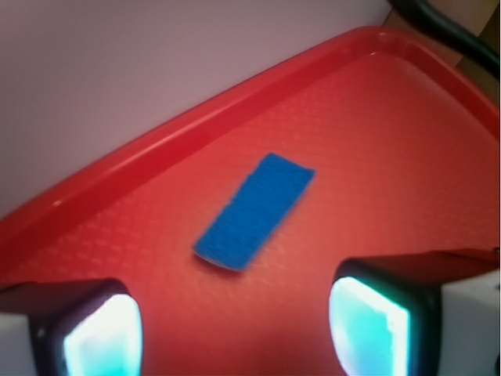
How much jaw opening does the blue sponge require (inches)?
That'd be about 1.2 inches.
